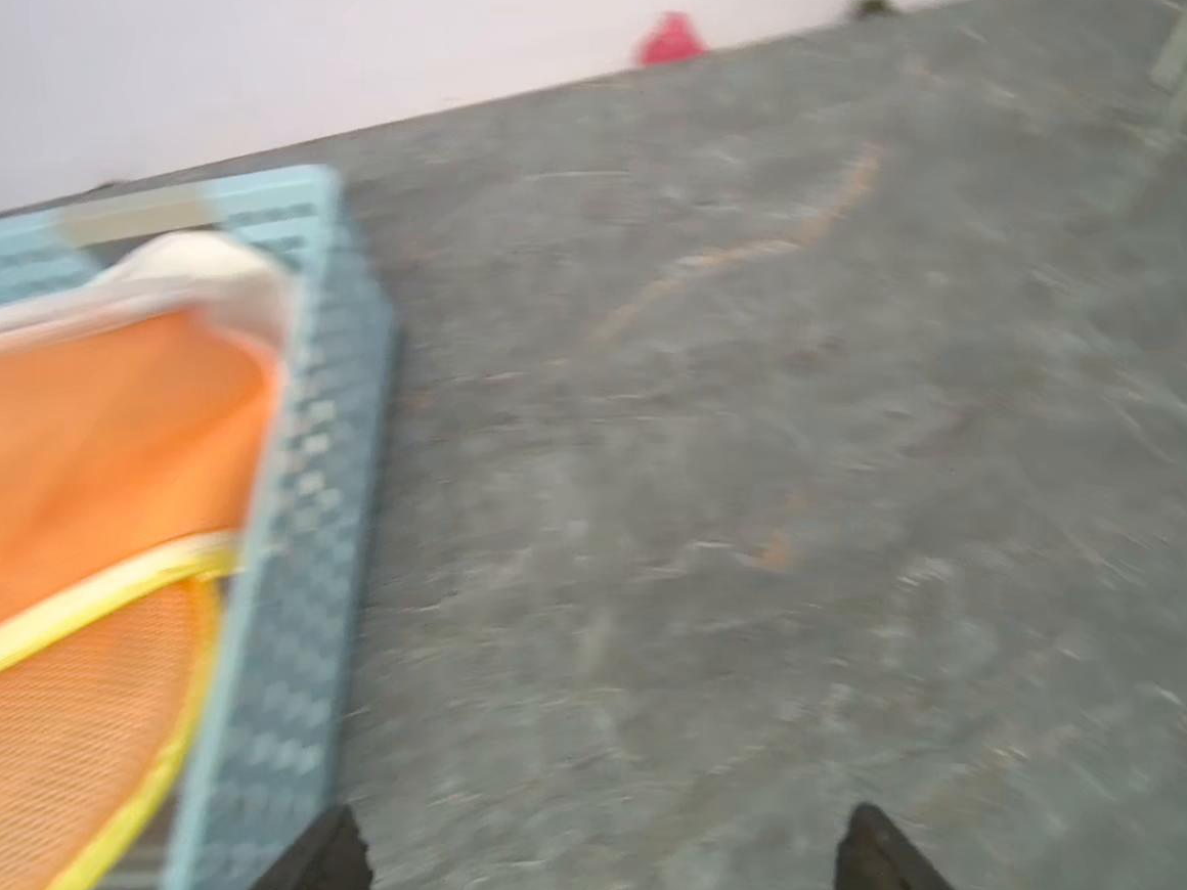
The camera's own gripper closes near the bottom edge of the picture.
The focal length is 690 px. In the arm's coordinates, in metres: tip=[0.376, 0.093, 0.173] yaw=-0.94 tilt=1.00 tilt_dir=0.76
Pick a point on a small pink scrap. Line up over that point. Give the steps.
Small pink scrap: pixel (669, 40)
Going straight down, the gripper lands at: (685, 875)
Error right in the picture ~ 0.014 m, after correcting for the viewing angle (in raw pixels, the point is left of the landing spot)
Error up in the picture ~ 0.403 m
Picture right, in the arm's axes = (cos(yaw), sin(yaw)) = (cos(-0.94), sin(-0.94)) = (0.590, -0.808)
Picture up, in the arm's axes = (-sin(yaw), cos(yaw)) = (0.808, 0.590)
Move = error right * picture right + error up * picture up = 0.014 * (0.590, -0.808) + 0.403 * (0.808, 0.590) = (0.334, 0.226) m
Goal = tip + move = (0.376, 0.093) + (0.334, 0.226) = (0.710, 0.319) m
Distance to move = sqrt(0.334**2 + 0.226**2) = 0.403 m
Lined up to begin with (within 0.02 m)? 0.403 >= 0.02, so no
